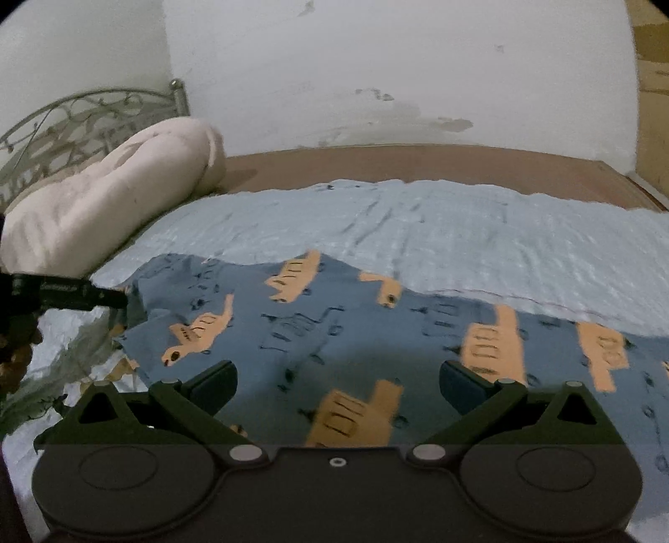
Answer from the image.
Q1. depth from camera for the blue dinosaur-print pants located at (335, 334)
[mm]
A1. Roughly 228 mm

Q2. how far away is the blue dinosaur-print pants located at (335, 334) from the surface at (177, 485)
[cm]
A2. Roughly 18.9 cm

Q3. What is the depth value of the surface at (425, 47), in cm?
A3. Roughly 90.3 cm

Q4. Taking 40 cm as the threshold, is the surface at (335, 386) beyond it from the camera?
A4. No

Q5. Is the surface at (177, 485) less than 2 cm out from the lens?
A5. No

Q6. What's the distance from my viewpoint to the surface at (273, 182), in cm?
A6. Roughly 90.2 cm

